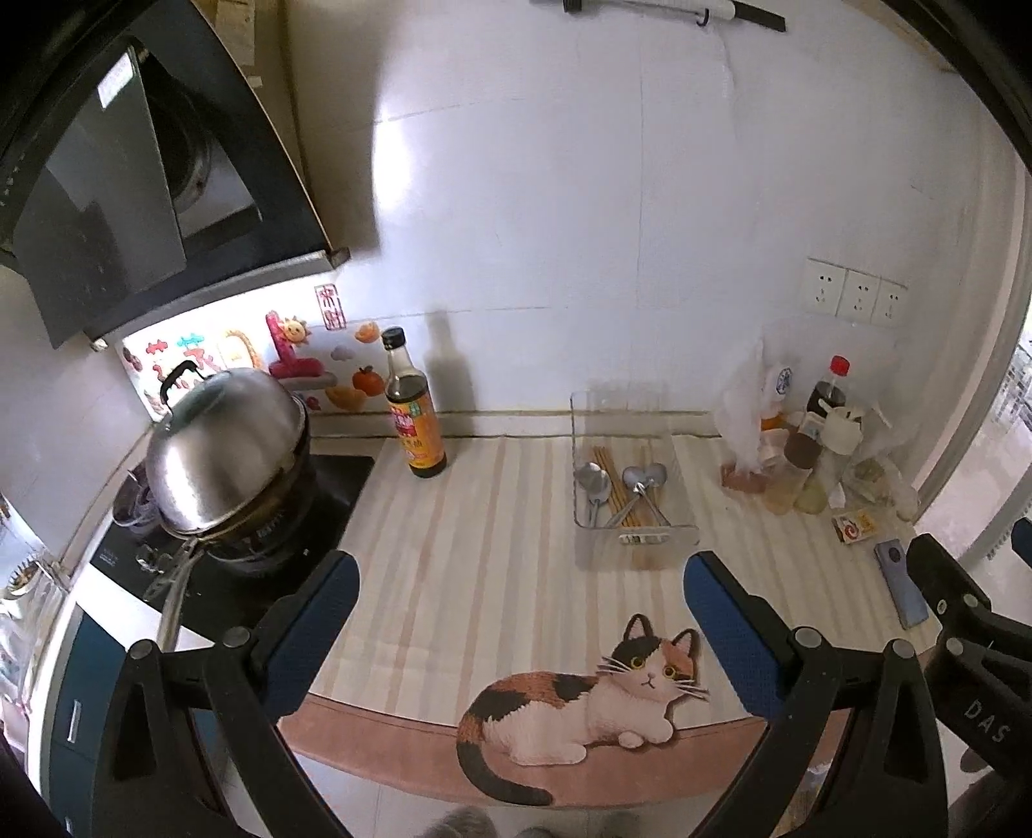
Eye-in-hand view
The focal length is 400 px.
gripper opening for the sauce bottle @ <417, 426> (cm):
5.6
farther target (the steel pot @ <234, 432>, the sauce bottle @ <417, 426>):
sauce bottle
